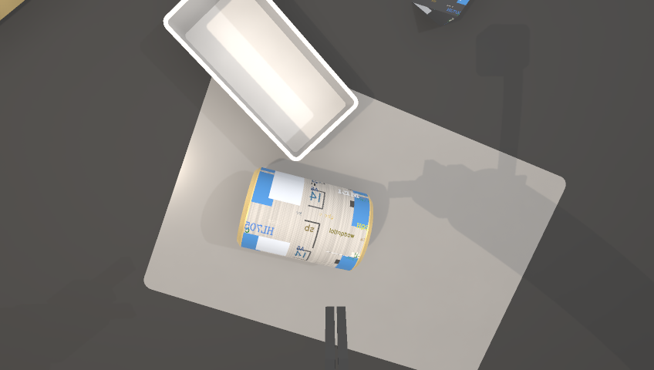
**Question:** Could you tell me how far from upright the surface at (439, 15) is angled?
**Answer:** 0 degrees

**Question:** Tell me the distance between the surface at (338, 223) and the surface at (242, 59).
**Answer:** 177 millimetres

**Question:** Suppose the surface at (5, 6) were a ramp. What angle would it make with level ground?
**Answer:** 90 degrees

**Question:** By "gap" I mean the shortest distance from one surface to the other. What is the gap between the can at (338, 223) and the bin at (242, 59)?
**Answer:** 15 millimetres

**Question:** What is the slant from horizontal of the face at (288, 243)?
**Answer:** 24 degrees

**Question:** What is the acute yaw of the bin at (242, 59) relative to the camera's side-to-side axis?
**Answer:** 47 degrees

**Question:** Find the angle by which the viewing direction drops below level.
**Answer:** 79 degrees

